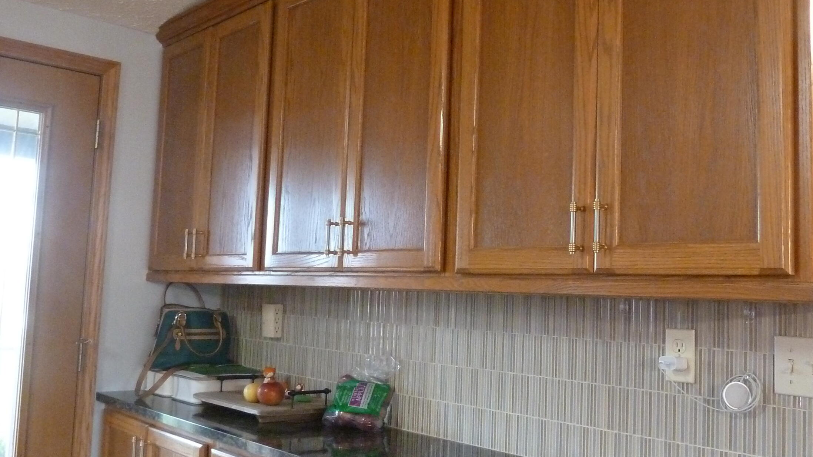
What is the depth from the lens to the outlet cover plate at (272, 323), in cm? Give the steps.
Edge pixels: (272, 304), (272, 337)
True size across the view ≈ 12.4 cm
Apparent size = 337 - 304 = 33 px
Focal length ≈ 800 px
Depth = focal length × true size / apparent size = 800 × 12.4 / 33 = 300.6 cm
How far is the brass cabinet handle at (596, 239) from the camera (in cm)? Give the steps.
Edge pixels: (596, 198), (596, 254)
True size across the view ≈ 10.8 cm
Apparent size = 254 - 198 = 56 px
Depth = focal length × true size / apparent size = 800 × 10.8 / 56 = 154.3 cm
